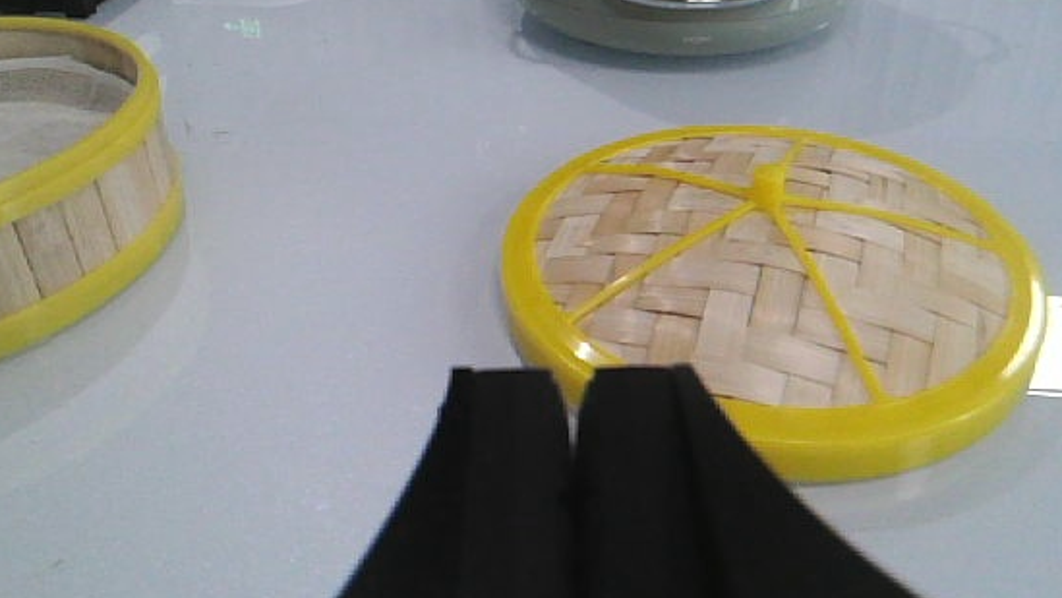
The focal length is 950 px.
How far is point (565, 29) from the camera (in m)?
0.61
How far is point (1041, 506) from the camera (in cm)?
30.9
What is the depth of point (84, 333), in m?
0.39
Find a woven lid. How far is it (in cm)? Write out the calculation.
Pixel: (846, 295)
Edge pixels: (524, 201), (1025, 380)
Size in pixels = sqrt((1025 - 524)**2 + (380 - 201)**2) = 532 px
Physical size ~ 21.1 cm
Depth = focal length * physical size / size in pixels = 950 * 21.1 / 532 = 37.7 cm
